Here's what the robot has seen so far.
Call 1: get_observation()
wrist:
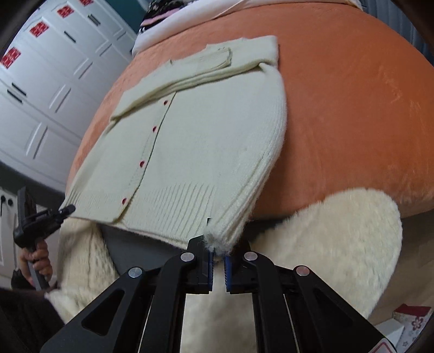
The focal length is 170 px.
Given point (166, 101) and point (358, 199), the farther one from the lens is point (166, 101).
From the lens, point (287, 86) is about 0.240 meters away.
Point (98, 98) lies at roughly 1.098 meters from the camera.
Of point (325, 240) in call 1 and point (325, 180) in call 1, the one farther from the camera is point (325, 180) in call 1.
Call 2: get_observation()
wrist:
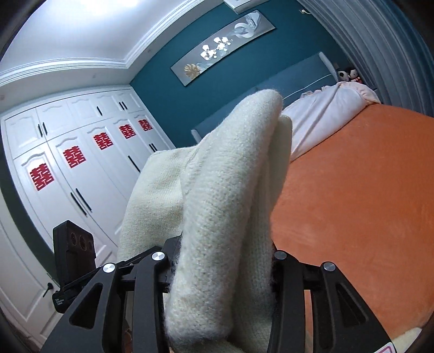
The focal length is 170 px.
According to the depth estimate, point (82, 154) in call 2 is 1.115 meters from the camera.
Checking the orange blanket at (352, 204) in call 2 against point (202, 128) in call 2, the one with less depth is the orange blanket at (352, 204) in call 2.
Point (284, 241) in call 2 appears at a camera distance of 0.532 meters.
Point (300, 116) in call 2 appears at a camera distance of 1.083 meters.
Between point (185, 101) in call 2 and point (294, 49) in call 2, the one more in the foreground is point (294, 49) in call 2.
